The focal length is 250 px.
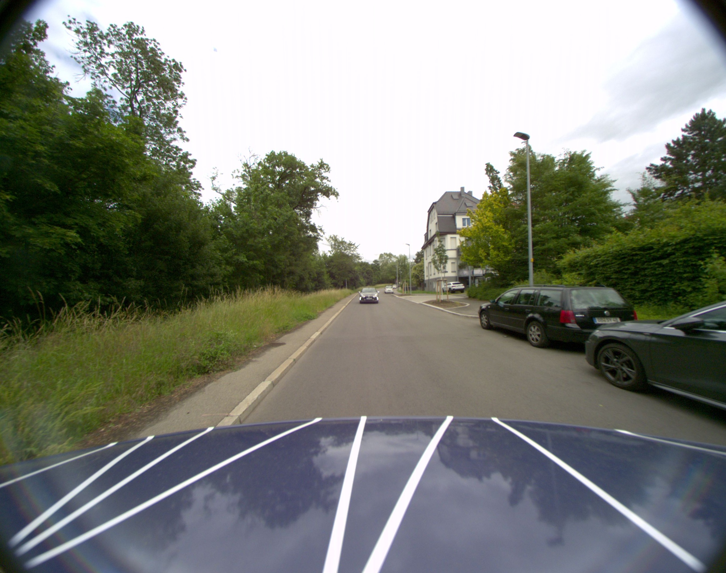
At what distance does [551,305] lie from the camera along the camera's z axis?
19.7ft

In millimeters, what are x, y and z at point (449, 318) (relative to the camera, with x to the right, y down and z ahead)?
(4045, 1374, 12151)

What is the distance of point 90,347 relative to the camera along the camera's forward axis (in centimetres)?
417

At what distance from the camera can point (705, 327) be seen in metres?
2.77

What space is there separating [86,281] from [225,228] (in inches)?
389

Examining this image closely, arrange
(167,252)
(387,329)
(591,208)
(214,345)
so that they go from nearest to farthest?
(214,345) → (387,329) → (167,252) → (591,208)

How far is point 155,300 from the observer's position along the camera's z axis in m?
13.1

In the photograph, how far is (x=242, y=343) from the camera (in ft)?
19.8

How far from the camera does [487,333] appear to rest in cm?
830

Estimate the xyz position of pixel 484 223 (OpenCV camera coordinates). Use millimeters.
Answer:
(8761, -4798, 18674)

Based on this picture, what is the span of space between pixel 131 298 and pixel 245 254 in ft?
29.1

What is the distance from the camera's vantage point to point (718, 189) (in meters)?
16.7

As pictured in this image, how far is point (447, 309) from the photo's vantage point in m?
15.4

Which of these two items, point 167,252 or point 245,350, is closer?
point 245,350

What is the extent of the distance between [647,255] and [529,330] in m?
4.79

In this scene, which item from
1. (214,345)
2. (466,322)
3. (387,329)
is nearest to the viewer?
(214,345)

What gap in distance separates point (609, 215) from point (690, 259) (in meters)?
12.7

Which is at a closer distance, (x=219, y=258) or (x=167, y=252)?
(x=167, y=252)

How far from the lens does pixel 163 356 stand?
4.13 meters

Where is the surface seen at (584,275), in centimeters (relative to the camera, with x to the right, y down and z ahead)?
(862, -55, 997)

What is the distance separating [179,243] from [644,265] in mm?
17869

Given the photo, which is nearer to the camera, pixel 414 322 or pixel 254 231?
pixel 414 322

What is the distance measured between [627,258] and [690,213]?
3496 mm
